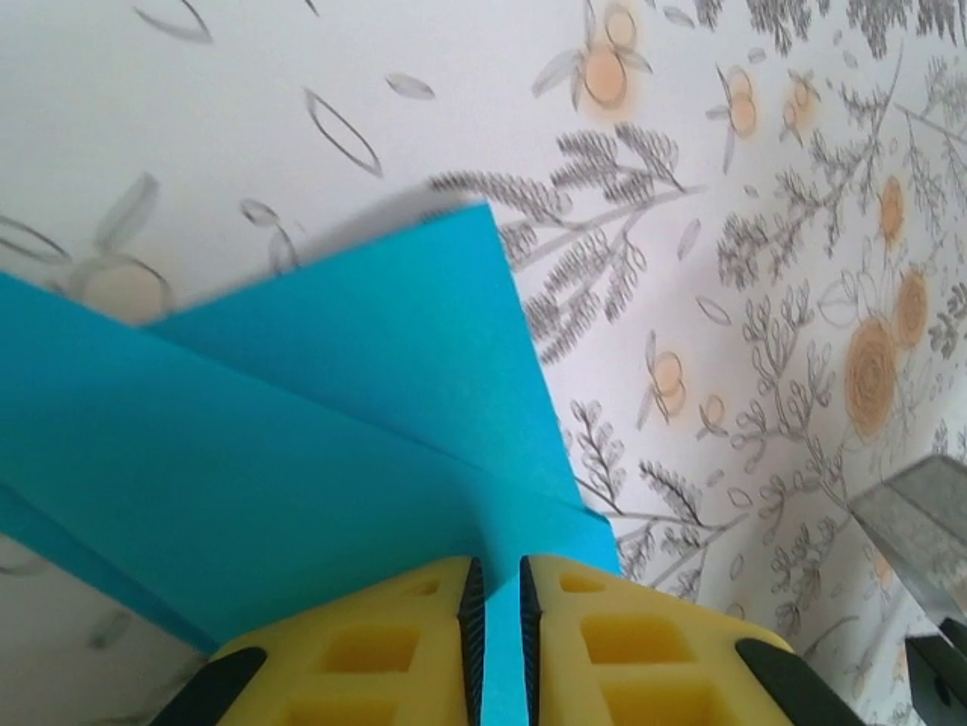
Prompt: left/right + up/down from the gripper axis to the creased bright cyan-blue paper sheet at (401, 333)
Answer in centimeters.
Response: left by 1.4 cm, up by 3.9 cm

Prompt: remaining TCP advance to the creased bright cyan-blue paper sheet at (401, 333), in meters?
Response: 0.009 m

